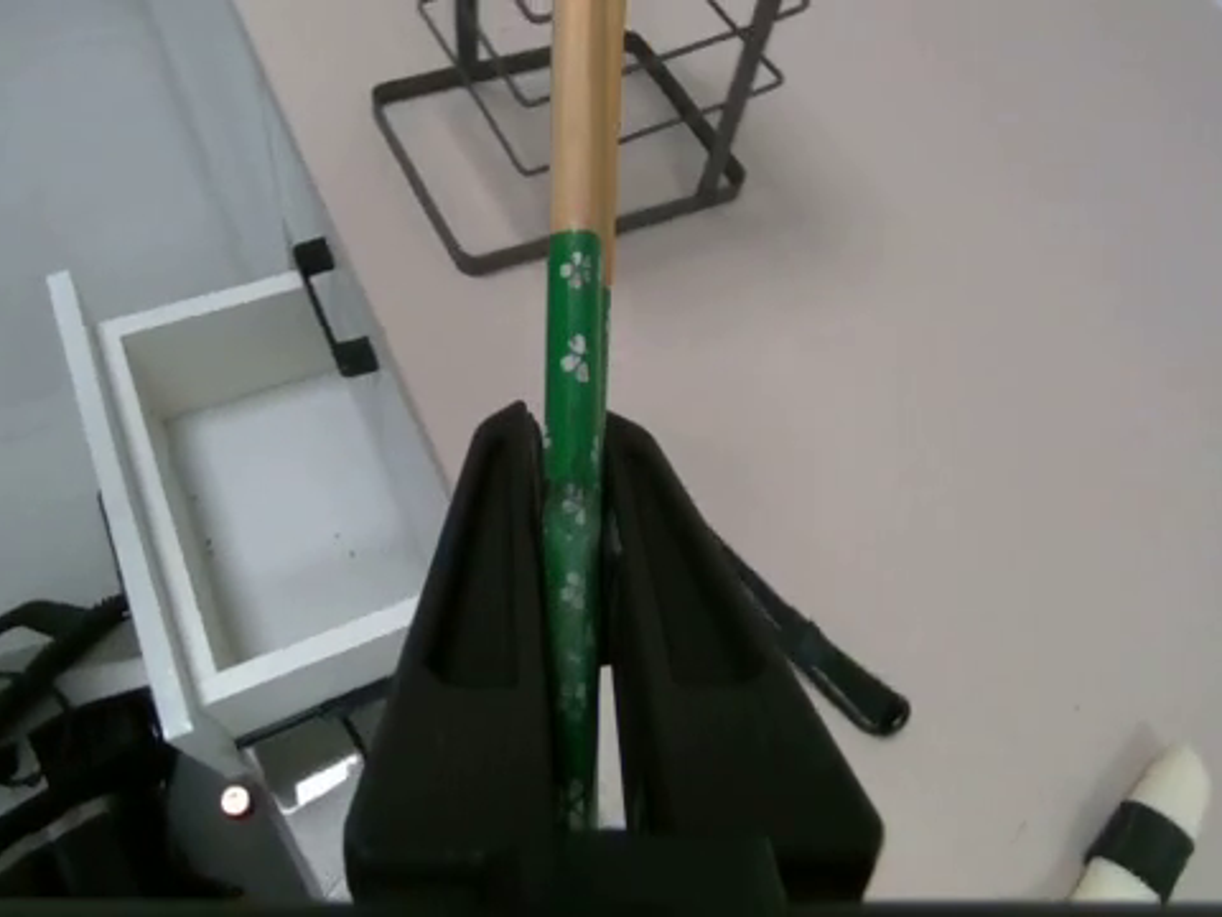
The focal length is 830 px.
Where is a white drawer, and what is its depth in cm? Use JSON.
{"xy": [273, 492], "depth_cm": 73.5}
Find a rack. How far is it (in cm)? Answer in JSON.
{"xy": [477, 64], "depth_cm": 40.1}
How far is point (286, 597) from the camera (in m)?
0.697
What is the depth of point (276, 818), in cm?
74.8
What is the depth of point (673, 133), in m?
0.410
